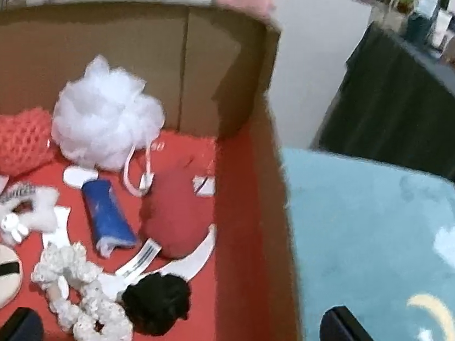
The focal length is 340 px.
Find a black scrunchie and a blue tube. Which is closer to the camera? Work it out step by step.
Black scrunchie: at (158, 302), depth ≈ 18.4 cm
Blue tube: at (109, 217), depth ≈ 24.3 cm
Comparison: 18.4 < 24.3
Closer to the camera: black scrunchie
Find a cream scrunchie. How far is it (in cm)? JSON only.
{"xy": [84, 294], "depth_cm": 20.2}
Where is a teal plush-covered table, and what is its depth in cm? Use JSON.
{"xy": [400, 272], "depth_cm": 25.0}
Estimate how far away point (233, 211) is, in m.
0.27
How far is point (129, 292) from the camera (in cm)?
19.8
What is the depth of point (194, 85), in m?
0.30
